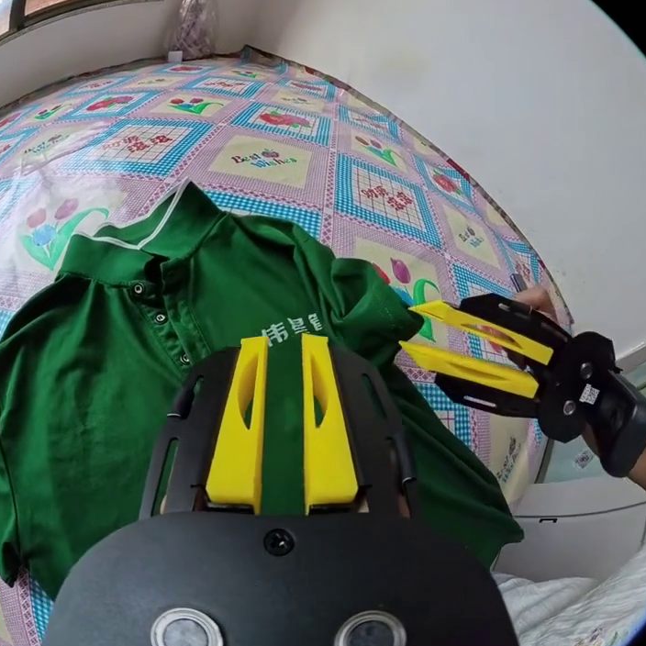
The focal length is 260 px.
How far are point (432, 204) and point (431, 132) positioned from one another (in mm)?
546

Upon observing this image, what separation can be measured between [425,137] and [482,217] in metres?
0.446

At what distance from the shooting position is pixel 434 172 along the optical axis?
846 mm

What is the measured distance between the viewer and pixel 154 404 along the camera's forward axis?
21.9 cm

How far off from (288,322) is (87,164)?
0.540 metres

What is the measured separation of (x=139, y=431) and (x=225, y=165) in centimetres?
49.4

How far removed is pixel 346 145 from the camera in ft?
2.204

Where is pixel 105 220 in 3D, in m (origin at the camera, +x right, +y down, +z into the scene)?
(-0.330, -0.170, 0.294)

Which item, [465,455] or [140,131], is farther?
[140,131]

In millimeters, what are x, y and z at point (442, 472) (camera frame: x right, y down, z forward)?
(176, 204, 308)

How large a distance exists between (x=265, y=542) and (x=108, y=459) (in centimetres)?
25.1

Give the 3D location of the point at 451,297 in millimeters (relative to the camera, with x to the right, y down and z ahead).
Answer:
(263, -54, 500)

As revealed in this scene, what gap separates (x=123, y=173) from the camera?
0.347 meters

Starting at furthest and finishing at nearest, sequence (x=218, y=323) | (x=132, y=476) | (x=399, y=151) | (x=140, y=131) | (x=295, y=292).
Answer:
(x=399, y=151) > (x=140, y=131) > (x=295, y=292) > (x=218, y=323) > (x=132, y=476)

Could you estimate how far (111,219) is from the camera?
298mm

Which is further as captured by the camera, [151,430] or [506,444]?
[506,444]

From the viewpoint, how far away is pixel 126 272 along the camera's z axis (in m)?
0.258

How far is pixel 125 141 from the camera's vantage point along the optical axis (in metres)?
0.388

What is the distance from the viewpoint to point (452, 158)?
0.909 m

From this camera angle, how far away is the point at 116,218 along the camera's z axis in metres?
0.302

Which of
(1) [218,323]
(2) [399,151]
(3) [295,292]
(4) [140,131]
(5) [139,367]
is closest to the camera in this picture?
(5) [139,367]

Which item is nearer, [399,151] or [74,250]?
[74,250]

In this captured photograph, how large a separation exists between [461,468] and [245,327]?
1.187 feet
